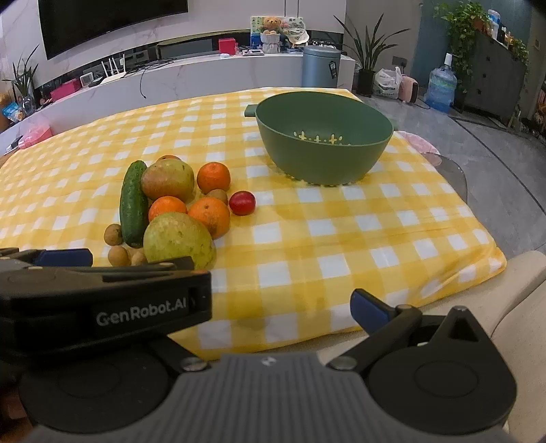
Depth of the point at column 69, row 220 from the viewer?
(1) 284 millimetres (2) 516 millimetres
(1)
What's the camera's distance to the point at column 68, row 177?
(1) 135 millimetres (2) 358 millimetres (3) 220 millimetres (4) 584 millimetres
(2)
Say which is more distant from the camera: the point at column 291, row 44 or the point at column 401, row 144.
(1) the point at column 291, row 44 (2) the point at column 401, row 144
(1)
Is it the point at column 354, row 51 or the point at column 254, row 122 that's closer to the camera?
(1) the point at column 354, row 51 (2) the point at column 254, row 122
(2)
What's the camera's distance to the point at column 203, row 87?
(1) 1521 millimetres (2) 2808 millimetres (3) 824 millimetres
(1)
